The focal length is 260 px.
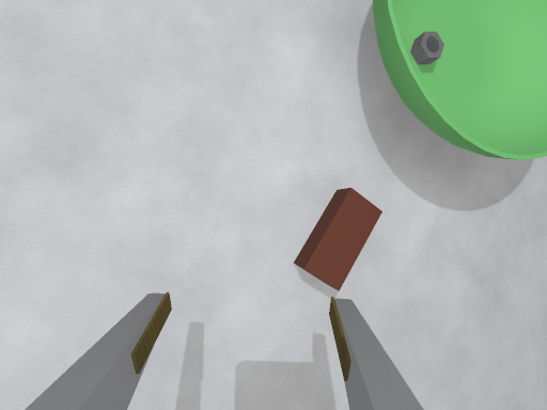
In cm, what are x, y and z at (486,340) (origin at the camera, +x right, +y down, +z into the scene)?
(17.9, 11.4, 22.3)

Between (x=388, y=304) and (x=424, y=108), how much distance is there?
137 mm

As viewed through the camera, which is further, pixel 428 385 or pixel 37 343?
pixel 428 385

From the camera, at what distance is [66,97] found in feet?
0.468

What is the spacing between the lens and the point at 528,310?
0.238 m

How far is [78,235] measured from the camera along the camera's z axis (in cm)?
14.3

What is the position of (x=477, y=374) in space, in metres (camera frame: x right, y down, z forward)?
(0.168, 0.140, 0.219)

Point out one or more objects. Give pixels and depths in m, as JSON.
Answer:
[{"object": "bowl", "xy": [472, 71], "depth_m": 0.220}, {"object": "nut", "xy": [422, 51], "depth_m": 0.195}, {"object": "block", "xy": [339, 237], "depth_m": 0.166}]

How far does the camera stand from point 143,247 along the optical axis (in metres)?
0.151

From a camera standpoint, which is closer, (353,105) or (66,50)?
(66,50)

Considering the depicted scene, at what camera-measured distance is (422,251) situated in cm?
20.6

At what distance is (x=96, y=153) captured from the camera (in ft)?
0.479

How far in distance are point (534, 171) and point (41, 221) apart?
0.379 metres

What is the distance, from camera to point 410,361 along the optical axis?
0.201 m

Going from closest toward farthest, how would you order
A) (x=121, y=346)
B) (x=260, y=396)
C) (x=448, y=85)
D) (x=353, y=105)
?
(x=121, y=346) → (x=260, y=396) → (x=353, y=105) → (x=448, y=85)

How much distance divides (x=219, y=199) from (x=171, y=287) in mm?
59

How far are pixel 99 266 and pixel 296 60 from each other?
176 mm

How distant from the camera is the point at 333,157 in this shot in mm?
187
